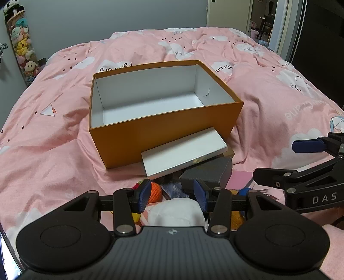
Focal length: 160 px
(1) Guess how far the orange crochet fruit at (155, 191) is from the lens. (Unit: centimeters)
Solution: 27 centimeters.
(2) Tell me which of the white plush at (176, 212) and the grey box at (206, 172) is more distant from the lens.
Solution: The grey box.
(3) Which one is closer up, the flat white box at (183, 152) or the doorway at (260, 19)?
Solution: The flat white box.
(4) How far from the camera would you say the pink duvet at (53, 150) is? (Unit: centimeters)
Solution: 25 centimeters.
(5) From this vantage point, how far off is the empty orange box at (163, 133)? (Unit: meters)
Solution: 0.29 meters.
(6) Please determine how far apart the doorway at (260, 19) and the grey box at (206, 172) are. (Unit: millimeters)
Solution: 5083 millimeters.
